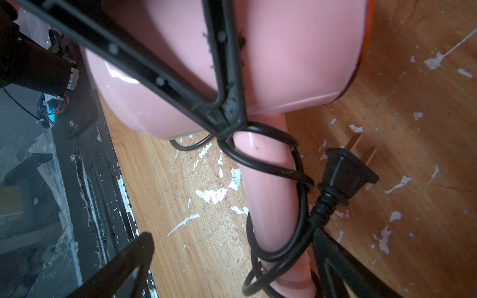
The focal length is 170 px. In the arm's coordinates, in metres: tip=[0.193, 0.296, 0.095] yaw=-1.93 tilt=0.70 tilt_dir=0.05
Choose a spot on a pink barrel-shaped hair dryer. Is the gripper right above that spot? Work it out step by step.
Pink barrel-shaped hair dryer: at (303, 39)
Spot straight below the gripper: (243, 229)
Error right in the image ≈ 0.038 m
Error up in the image ≈ 0.080 m
Image right, in the arm's axes = (cos(yaw), sin(yaw)) = (cos(-1.93), sin(-1.93)) = (-0.352, -0.936)
Image up, in the arm's axes = (-sin(yaw), cos(yaw)) = (0.936, -0.352)
Move = error right · image right + error up · image up = 0.038 · (-0.352, -0.936) + 0.080 · (0.936, -0.352) = (0.062, -0.064) m
New position = tip + move = (0.193, 0.296) + (0.062, -0.064) = (0.255, 0.232) m
Length of the move = √(0.062² + (-0.064)²) = 0.089 m
Lined up (within 0.02 m)? 0.089 ≥ 0.02, so no
